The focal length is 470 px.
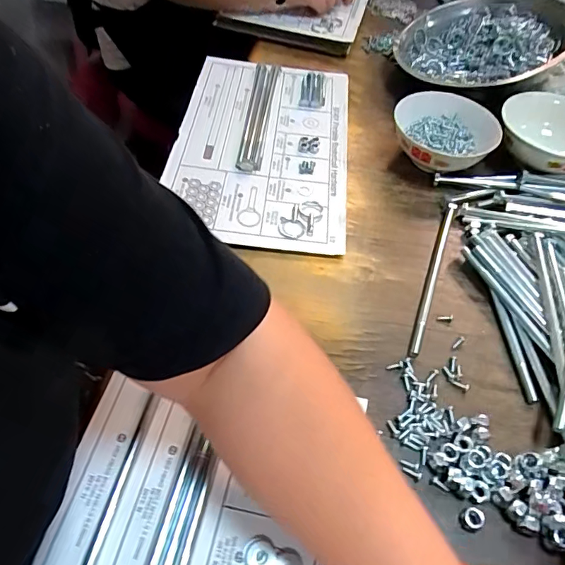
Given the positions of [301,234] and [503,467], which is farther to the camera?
[301,234]

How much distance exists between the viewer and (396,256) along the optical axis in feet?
1.74

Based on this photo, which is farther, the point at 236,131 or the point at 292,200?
the point at 236,131

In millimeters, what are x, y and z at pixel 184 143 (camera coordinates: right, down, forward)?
(-127, -181, 608)

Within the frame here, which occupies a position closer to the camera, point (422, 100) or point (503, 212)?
point (503, 212)

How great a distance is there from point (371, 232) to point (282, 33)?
0.44 meters

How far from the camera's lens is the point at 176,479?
37.0 centimetres

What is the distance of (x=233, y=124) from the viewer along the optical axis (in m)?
0.65

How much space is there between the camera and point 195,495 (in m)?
0.36

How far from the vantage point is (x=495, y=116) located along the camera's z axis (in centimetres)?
60.7

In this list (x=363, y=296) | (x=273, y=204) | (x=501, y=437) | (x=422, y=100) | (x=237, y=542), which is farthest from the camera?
(x=422, y=100)

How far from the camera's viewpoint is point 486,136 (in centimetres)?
60.0

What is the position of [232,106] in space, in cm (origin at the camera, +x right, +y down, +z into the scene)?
(-7.3, -25.6, 67.9)

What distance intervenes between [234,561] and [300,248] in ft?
1.01

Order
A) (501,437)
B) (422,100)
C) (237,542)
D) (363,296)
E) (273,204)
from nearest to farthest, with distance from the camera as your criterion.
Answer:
(237,542), (501,437), (363,296), (273,204), (422,100)

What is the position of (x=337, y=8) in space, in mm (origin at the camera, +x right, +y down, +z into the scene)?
(95, -467, 798)

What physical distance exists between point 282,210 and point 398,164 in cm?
19.3

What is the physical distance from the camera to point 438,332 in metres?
0.47

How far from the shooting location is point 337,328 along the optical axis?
463 millimetres

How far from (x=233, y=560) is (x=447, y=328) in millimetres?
291

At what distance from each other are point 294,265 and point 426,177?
0.787 ft

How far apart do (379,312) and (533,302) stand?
6.04 inches

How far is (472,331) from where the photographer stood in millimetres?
477
